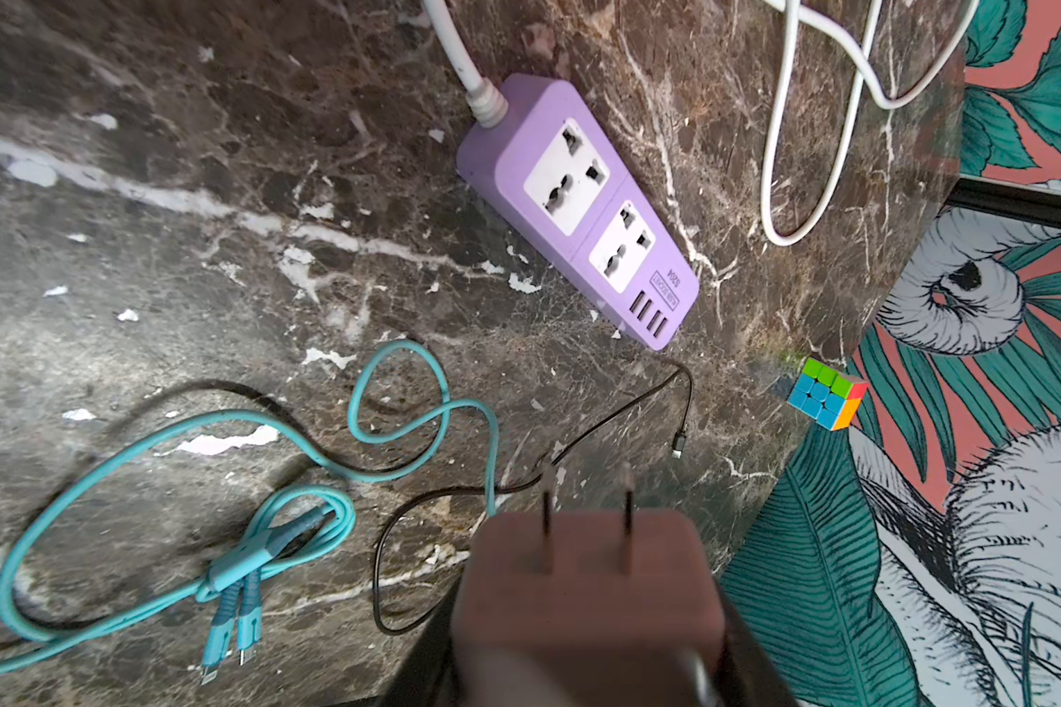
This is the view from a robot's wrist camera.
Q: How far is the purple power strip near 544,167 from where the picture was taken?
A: 18.6cm, roughly.
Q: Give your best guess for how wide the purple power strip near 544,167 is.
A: Probably around 5.3cm.
